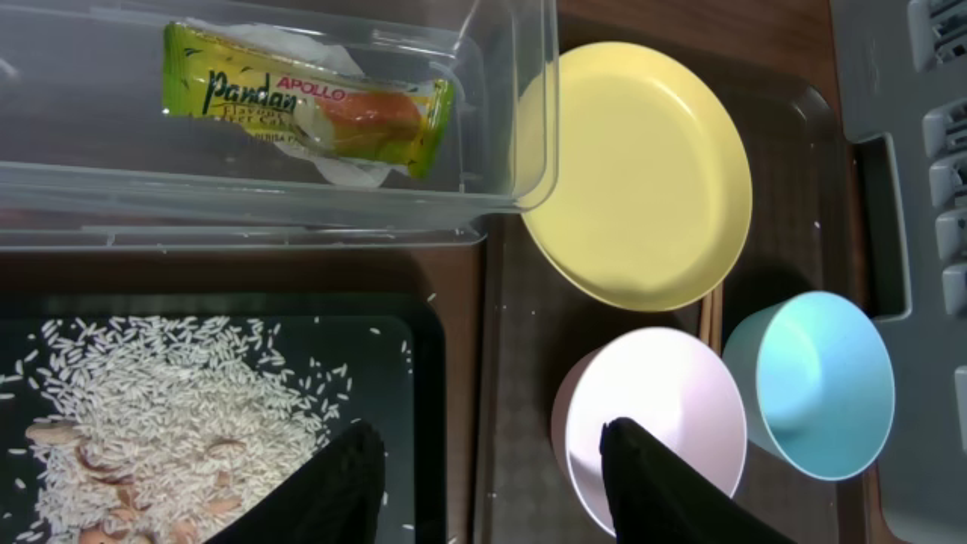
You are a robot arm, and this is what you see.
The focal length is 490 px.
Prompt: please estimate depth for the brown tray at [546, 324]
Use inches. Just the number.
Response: 12.3

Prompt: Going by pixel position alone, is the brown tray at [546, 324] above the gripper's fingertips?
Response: yes

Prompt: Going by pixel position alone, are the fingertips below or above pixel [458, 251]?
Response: below

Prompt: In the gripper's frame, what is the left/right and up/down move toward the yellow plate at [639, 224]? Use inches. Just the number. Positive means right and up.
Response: [+4.1, -1.8]

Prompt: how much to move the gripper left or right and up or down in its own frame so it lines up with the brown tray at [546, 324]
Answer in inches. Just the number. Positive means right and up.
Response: [+1.5, -3.7]

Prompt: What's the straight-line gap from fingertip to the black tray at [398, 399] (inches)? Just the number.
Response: 7.6

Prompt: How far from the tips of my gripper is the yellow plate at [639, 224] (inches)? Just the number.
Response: 10.8

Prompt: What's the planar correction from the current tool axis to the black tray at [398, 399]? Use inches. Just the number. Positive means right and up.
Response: [-2.0, -4.5]

